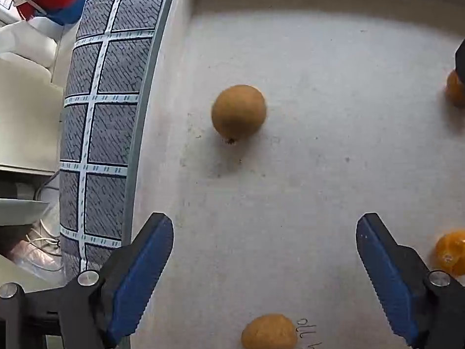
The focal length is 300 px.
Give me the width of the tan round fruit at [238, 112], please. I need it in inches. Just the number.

1.1

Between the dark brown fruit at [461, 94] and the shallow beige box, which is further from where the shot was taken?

shallow beige box

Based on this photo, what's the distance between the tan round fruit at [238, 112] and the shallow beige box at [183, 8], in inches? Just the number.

2.8

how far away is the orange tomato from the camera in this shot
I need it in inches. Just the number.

4.5

